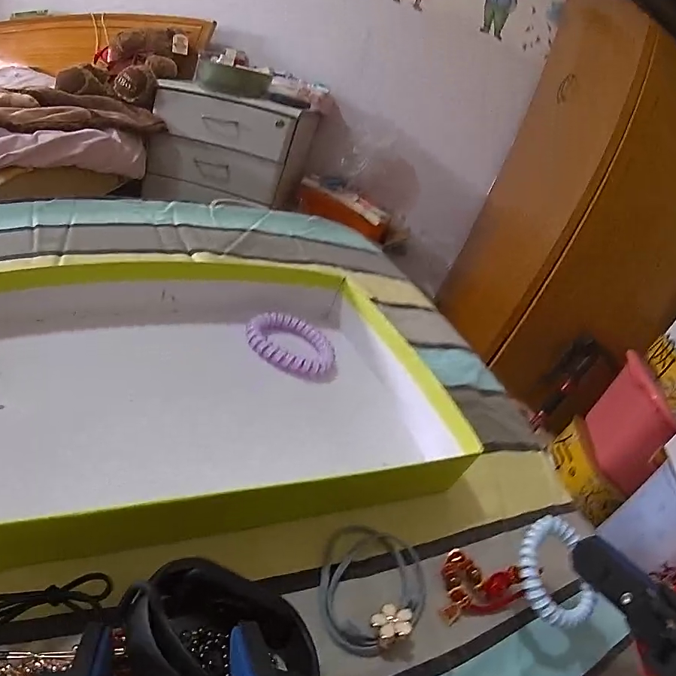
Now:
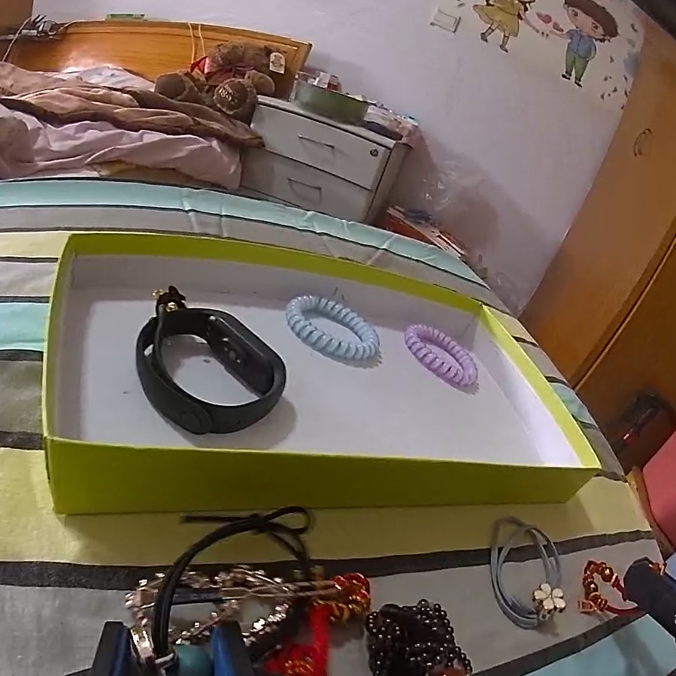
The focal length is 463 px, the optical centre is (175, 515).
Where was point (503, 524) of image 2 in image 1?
[344, 536]
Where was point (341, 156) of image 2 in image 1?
[245, 132]
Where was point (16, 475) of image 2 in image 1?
out of view
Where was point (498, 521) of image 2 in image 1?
[336, 533]
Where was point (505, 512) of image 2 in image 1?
[351, 519]
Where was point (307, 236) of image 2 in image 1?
[162, 231]
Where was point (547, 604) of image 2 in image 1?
[386, 631]
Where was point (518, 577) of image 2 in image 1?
[359, 597]
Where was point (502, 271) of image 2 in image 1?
[427, 228]
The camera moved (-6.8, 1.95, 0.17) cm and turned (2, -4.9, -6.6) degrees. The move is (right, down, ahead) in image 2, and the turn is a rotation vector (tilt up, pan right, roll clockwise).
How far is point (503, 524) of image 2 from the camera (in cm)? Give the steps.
In image 1: (344, 536)
Lens distortion: too large to triangulate
Depth by eye ~ 17.7 cm
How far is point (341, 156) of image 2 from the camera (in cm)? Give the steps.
In image 1: (245, 132)
Lens distortion: too large to triangulate
Depth by eye ~ 88.1 cm
